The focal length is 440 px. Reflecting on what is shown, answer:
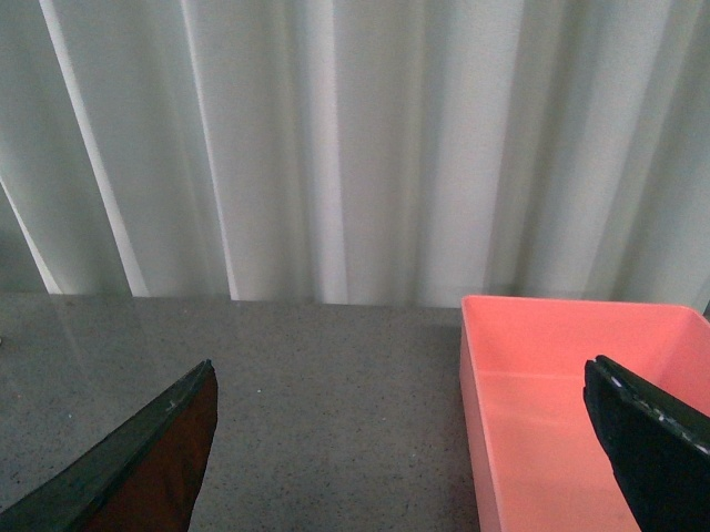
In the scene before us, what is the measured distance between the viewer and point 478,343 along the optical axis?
510 mm

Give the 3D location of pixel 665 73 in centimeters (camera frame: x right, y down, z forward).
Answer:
(34.2, -21.9, 48.3)

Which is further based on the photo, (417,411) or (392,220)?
(392,220)

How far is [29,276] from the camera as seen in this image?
68.7 cm

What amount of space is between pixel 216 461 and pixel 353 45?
0.455 metres

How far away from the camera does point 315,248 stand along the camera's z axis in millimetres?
631

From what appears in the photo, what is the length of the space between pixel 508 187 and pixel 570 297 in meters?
0.188

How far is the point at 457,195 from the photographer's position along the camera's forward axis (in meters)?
0.568

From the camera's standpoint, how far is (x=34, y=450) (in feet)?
1.425

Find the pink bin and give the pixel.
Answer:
(577, 400)

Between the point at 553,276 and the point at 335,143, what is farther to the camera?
the point at 553,276

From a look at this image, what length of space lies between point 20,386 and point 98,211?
253mm

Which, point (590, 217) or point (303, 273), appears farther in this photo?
point (303, 273)

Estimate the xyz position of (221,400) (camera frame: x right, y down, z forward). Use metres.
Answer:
(-0.148, 0.143, 0.486)

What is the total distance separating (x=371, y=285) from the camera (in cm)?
64.8

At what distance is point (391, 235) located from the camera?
0.611 m

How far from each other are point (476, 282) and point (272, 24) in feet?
1.366

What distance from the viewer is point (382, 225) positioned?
0.603 meters
